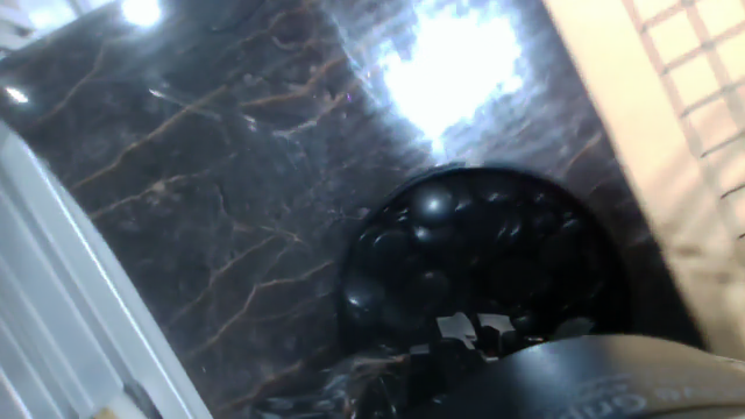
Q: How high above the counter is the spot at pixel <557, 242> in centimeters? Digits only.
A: 4.5
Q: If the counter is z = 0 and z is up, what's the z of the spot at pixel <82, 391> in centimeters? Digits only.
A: 0.0
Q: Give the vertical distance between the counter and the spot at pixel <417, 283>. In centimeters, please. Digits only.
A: 4.6
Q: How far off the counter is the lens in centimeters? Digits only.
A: 27.4
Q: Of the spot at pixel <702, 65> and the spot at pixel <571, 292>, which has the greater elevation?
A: spot at pixel <571, 292>
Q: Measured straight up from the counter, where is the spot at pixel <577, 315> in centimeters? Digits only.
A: 4.0
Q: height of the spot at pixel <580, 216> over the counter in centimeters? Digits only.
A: 4.8
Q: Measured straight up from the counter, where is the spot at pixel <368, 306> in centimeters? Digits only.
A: 5.0
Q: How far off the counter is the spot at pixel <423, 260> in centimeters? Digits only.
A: 4.5
